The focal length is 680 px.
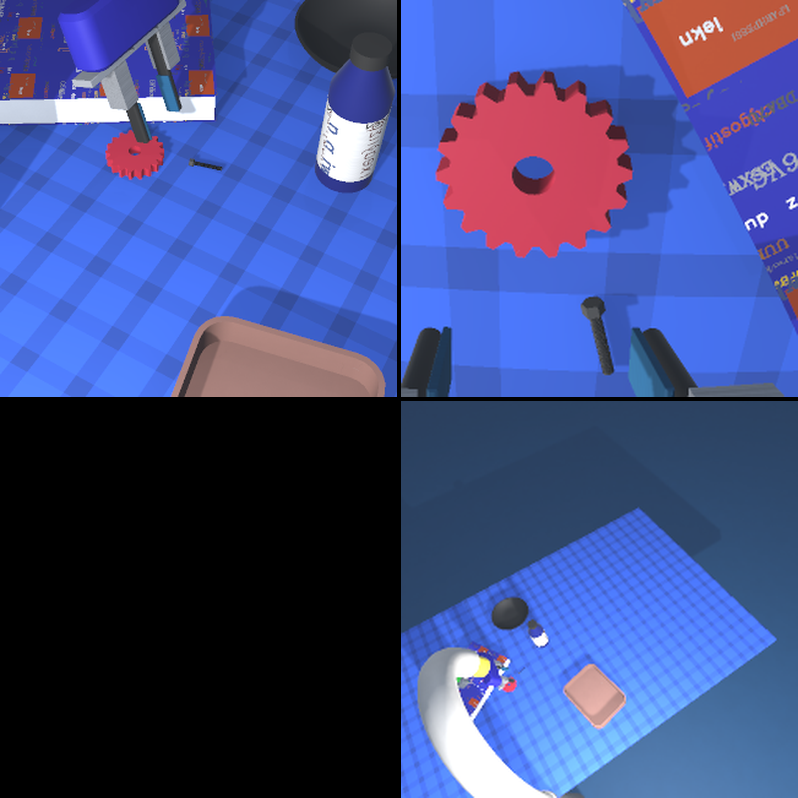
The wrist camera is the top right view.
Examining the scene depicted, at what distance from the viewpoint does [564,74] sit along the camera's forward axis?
174 mm

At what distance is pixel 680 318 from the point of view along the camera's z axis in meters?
0.214

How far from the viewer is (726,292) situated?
0.688 feet

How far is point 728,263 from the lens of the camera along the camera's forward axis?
0.670 ft

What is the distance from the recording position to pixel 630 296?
0.685 ft

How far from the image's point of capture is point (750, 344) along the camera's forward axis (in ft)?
0.724
